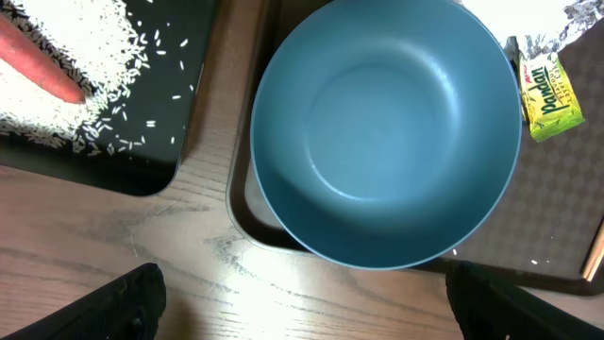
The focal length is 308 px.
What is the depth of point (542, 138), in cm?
26.2
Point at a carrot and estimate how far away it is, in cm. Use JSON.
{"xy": [39, 61], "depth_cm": 21.2}
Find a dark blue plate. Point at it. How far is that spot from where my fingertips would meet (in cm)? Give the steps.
Where the fingertips would meet: pixel (301, 279), depth ≈ 9.5 cm
Dark blue plate: pixel (387, 132), depth ≈ 26.5 cm
Ahead = object depth - fingertip depth = 26.5 - 9.5 = 17.0 cm
Right of the fingertips ≈ 7.3 cm
Down from the fingertips ≈ -6.7 cm
Distance = sqrt(ahead^2 + right^2 + down^2) = sqrt(17.0^2 + 7.3^2 + (-6.7)^2) = 19.7 cm
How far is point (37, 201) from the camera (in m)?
0.25
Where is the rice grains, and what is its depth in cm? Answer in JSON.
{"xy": [55, 112], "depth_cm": 23.4}
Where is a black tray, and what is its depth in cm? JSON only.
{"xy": [155, 161], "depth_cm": 25.0}
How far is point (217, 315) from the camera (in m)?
0.28
